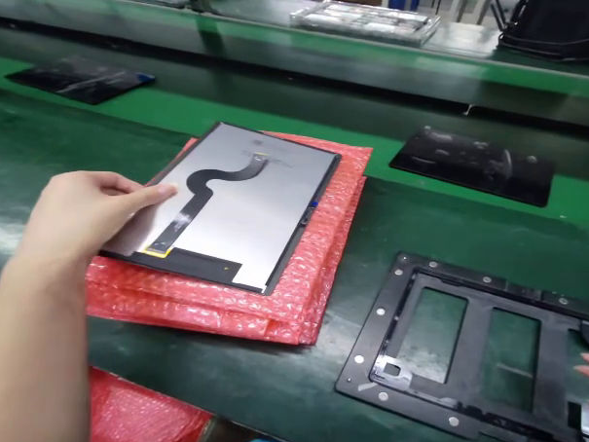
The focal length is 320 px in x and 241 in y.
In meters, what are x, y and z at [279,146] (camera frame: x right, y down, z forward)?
(-0.014, -0.109, 0.371)

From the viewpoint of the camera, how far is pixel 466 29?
199.6 cm

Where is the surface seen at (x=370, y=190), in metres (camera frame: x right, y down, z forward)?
(0.105, -0.056, 0.436)

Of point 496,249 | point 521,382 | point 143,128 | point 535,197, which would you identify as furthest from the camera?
point 143,128

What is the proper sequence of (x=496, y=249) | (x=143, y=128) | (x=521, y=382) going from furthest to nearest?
(x=143, y=128) → (x=496, y=249) → (x=521, y=382)

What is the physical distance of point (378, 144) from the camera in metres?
0.516

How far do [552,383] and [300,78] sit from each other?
2.523 feet

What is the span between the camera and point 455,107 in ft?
1.980

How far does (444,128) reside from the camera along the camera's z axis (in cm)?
54.6

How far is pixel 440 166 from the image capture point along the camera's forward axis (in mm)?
470

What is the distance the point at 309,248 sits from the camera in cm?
29.5

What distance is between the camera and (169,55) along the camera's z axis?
805 millimetres

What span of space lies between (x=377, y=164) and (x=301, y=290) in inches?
12.12

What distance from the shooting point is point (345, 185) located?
1.144ft

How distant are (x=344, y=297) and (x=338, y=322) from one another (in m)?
0.036

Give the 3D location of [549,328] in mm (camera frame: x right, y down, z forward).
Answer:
(259, 145, 287)

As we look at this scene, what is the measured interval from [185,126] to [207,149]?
0.825 feet

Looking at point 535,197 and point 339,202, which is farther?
point 535,197

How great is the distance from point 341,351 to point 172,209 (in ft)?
0.768

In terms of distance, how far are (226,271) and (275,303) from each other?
0.170 feet

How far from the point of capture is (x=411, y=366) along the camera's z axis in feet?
0.922

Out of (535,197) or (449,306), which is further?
(535,197)
